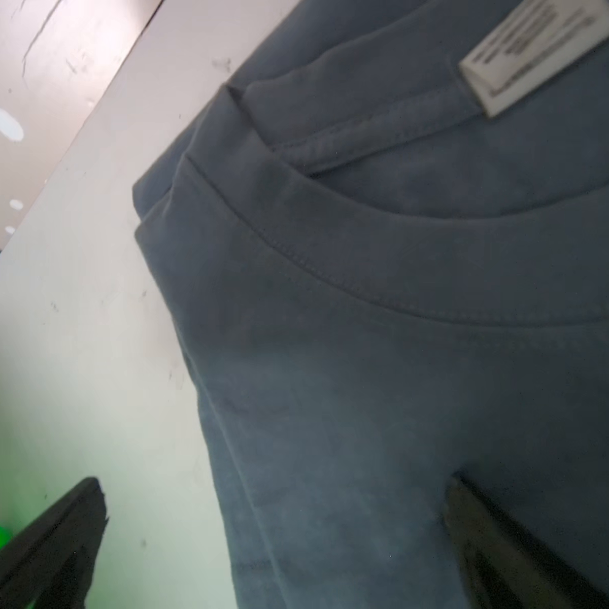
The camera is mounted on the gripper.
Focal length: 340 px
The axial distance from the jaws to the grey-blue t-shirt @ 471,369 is 0.5 in.
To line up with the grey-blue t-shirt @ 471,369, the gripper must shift right.
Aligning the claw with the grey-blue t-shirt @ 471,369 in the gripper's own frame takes 2.1 in right and 1.2 in up.
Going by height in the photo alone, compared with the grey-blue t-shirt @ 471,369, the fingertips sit lower.
